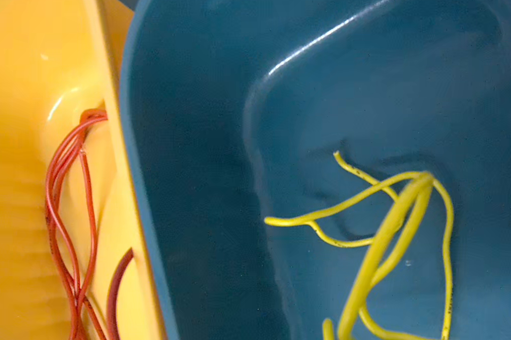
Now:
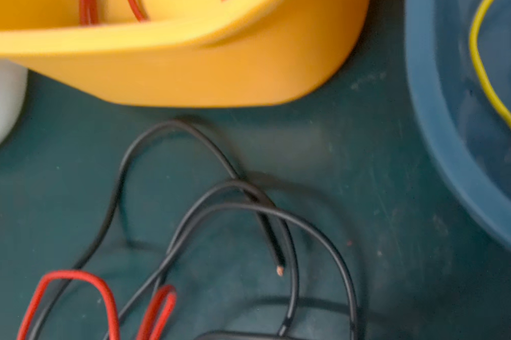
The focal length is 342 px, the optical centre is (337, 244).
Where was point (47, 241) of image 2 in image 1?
out of view
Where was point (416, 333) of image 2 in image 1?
out of view
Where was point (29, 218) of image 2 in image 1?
out of view
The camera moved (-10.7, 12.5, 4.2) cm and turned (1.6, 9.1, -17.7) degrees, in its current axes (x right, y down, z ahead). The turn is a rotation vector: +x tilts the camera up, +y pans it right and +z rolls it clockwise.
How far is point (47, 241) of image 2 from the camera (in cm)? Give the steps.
In image 1: out of view, so can't triangulate
Depth by eye: about 17.3 cm
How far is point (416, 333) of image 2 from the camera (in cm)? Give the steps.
In image 1: out of view, so can't triangulate
Depth by eye: about 12.9 cm
